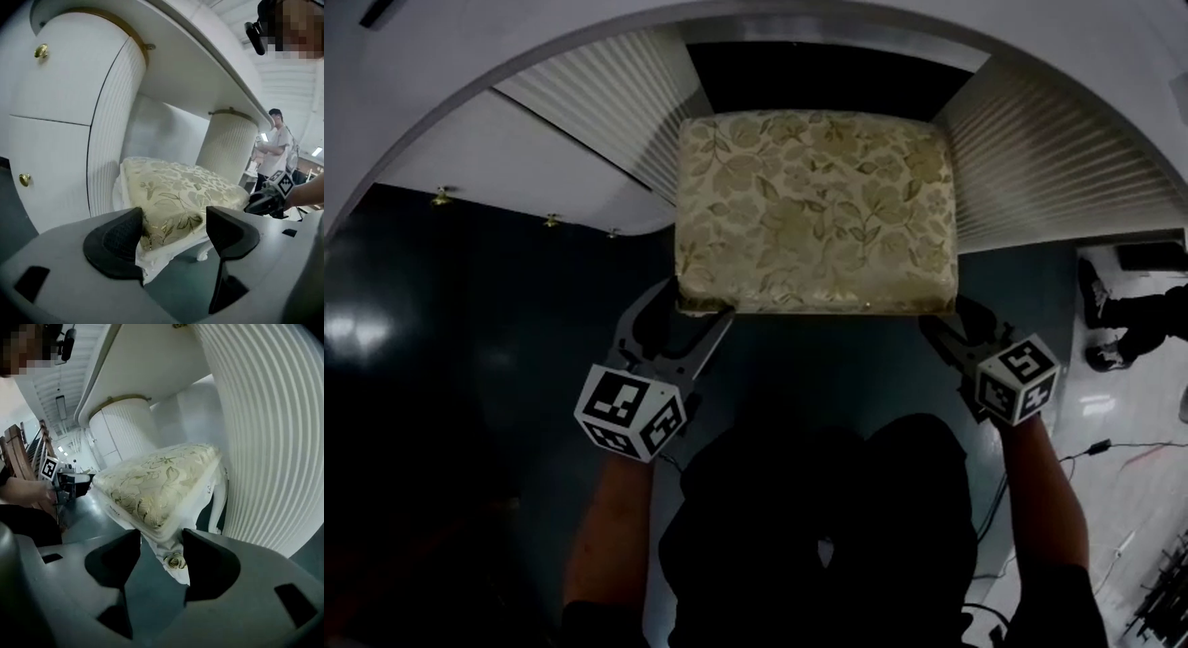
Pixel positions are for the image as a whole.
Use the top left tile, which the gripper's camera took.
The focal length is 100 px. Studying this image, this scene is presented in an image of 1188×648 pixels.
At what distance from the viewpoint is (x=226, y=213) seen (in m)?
0.059

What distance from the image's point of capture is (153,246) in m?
0.075

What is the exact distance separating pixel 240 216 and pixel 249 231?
0.017m

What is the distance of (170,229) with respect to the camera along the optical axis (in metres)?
0.076

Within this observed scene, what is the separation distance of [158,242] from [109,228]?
0.052m

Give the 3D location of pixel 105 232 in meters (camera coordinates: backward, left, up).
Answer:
(-0.044, 0.034, -0.041)

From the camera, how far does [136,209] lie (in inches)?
3.32

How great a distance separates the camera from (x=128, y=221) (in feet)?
0.214

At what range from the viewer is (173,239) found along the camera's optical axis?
75mm

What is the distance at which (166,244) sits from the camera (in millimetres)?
73

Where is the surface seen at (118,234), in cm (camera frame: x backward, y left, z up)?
(-5.3, 3.0, -4.9)

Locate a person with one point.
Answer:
(278, 146)

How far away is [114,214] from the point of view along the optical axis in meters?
0.067
